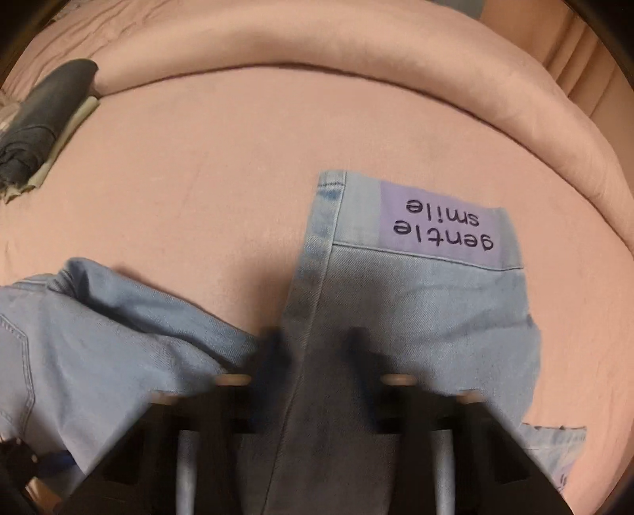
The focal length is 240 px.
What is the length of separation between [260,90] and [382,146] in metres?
0.122

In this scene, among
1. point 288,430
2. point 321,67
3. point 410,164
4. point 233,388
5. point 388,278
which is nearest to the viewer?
point 233,388

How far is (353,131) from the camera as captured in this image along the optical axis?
15.4cm

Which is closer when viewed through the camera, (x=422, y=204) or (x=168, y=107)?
(x=422, y=204)

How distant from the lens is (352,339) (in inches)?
4.03

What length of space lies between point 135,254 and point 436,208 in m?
0.185

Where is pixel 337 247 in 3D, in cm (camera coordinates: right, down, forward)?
(1.1, -1.3, 12.3)

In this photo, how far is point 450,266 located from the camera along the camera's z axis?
0.399 feet

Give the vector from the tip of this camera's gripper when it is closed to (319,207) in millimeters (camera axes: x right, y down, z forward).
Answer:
(1, -71, 1)

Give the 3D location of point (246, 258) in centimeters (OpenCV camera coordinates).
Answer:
(-3.5, -0.7, 12.0)

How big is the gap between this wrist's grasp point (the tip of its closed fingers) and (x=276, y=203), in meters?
0.078

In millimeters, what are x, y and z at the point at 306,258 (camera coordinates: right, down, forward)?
(-5, -7, 121)

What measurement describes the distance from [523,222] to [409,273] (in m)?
0.121

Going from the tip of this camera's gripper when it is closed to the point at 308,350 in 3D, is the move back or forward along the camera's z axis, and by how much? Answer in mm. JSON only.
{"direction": "back", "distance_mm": 26}

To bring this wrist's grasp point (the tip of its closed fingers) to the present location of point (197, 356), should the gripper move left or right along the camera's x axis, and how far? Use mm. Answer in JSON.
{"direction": "left", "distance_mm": 52}

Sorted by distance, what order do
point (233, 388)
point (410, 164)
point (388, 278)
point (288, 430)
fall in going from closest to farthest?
point (233, 388) → point (288, 430) → point (388, 278) → point (410, 164)

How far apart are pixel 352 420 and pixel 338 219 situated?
99 mm

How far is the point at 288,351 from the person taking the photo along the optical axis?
0.335 feet

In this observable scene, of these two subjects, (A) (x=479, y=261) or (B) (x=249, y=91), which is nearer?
(A) (x=479, y=261)

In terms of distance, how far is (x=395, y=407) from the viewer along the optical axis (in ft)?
0.213

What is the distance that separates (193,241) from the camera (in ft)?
0.401

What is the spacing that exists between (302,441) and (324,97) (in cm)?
23.5

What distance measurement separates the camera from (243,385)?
7.0 centimetres

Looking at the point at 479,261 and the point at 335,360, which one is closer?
the point at 335,360

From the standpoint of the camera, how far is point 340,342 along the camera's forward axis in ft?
0.345

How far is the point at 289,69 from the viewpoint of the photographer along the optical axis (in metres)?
0.186

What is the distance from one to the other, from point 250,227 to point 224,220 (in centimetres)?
1.6
